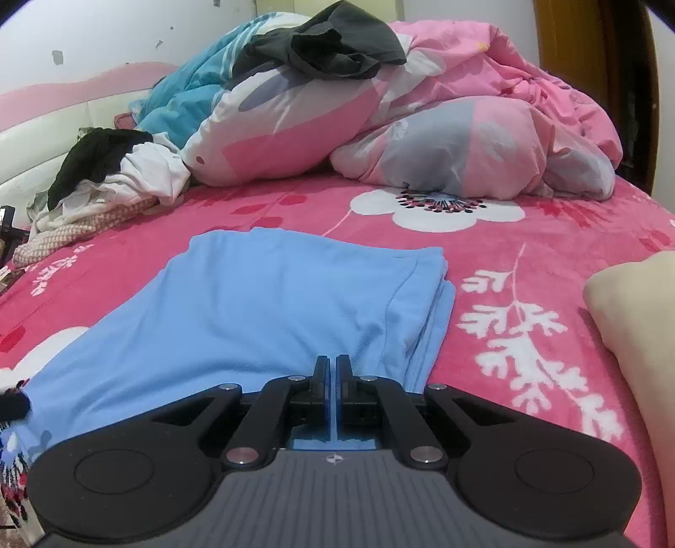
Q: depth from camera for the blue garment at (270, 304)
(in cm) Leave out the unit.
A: 20.9
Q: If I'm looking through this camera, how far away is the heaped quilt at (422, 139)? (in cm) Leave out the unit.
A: 39.6
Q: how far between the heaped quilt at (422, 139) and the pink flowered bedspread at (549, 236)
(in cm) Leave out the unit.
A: 21.4
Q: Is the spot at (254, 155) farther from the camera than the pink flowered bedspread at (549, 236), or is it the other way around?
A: spot at (254, 155)
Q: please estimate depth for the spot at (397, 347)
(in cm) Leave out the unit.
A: 15.8
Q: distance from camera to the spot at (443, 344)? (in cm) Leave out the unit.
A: 17.7
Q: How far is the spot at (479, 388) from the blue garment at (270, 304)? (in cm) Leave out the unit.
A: 13.8
